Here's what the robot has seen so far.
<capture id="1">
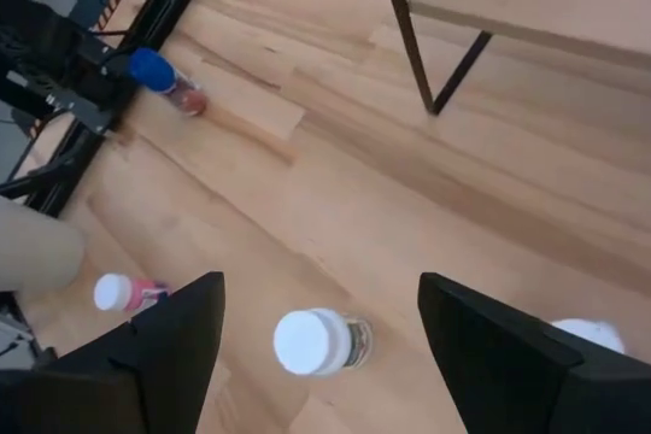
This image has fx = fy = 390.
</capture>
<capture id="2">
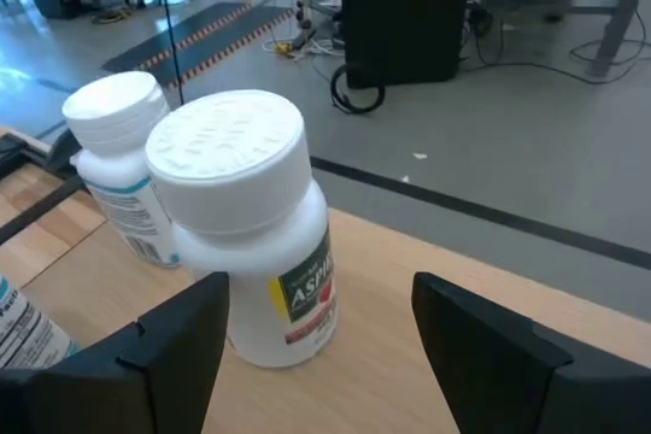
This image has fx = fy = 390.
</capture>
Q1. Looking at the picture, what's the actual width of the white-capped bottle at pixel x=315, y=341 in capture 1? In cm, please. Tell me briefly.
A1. Something like 4.7 centimetres.

